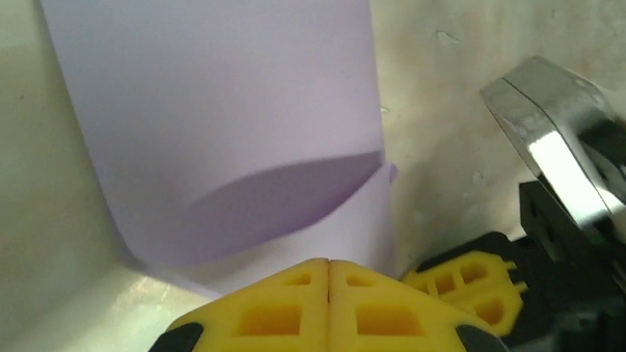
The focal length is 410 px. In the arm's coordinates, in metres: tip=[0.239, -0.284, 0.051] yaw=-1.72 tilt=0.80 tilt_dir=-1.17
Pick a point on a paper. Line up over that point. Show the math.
Paper: at (206, 1)
Where the gripper would land: (242, 238)
Error right in the picture ≈ -0.011 m
Error up in the picture ≈ 0.068 m
Picture right, in the arm's axes = (cos(yaw), sin(yaw)) = (cos(-1.72), sin(-1.72)) = (-0.149, -0.989)
Picture up, in the arm's axes = (-sin(yaw), cos(yaw)) = (0.989, -0.149)
Move = error right × picture right + error up × picture up = -0.011 × (-0.149, -0.989) + 0.068 × (0.989, -0.149) = (0.069, 0.001) m
New position = tip + move = (0.239, -0.284) + (0.069, 0.001) = (0.308, -0.283) m
Length of the move = √(0.069² + 0.001²) = 0.069 m
Lined up before moving (within 0.02 m)? 0.069 ≥ 0.02, so no
